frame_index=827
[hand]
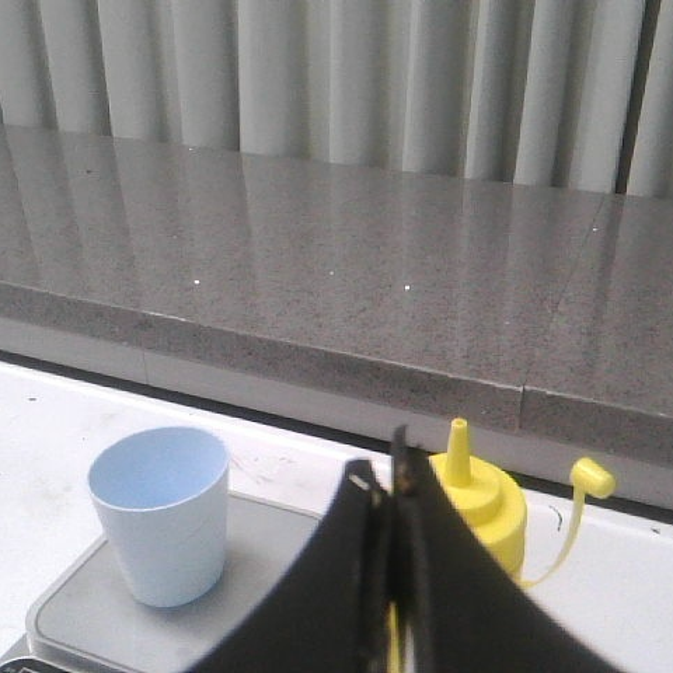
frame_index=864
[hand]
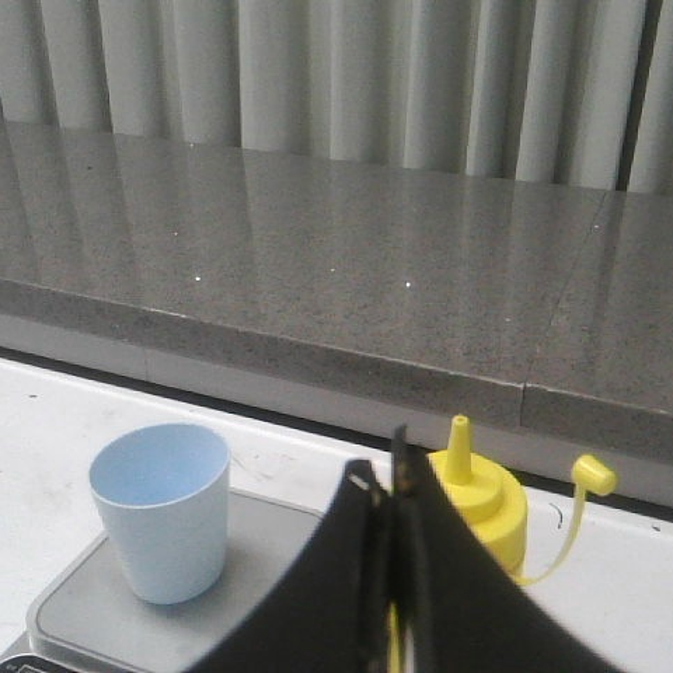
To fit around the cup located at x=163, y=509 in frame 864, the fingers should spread 68 mm.
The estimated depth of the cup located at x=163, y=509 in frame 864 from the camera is 355 mm.
